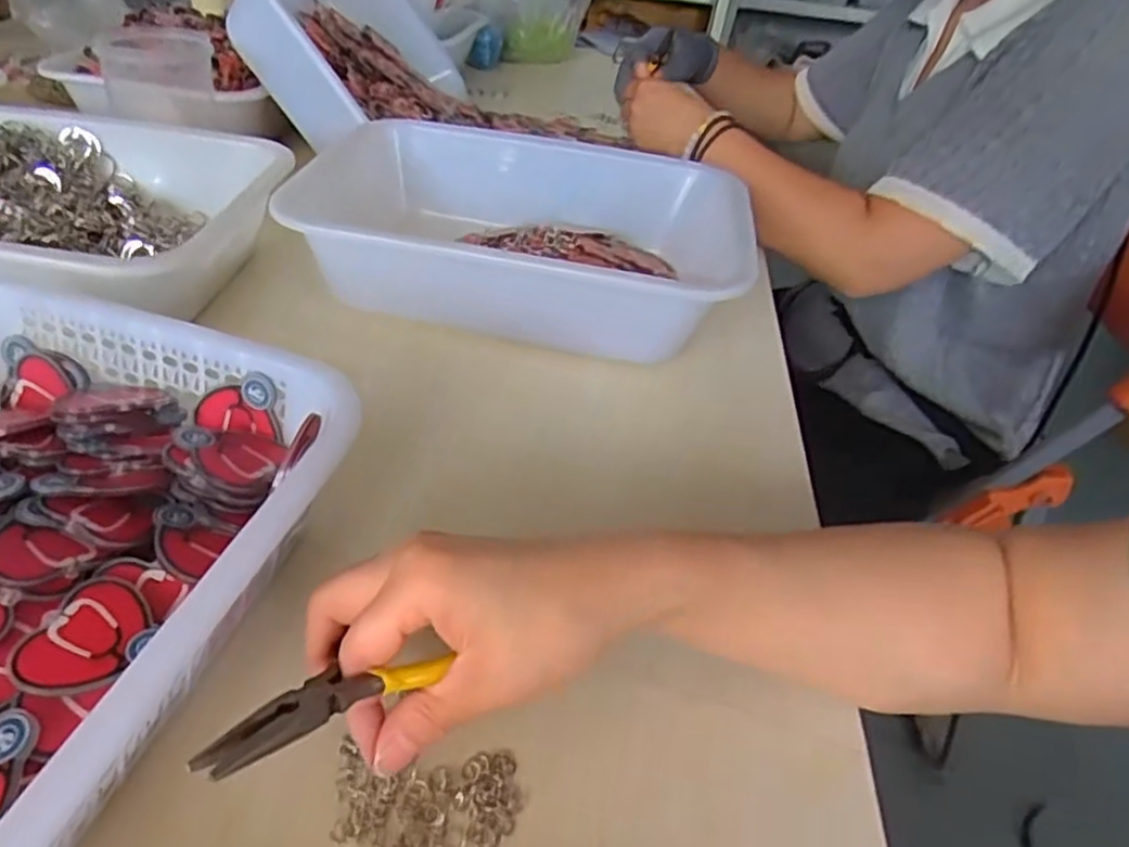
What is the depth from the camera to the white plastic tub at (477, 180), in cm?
58.1
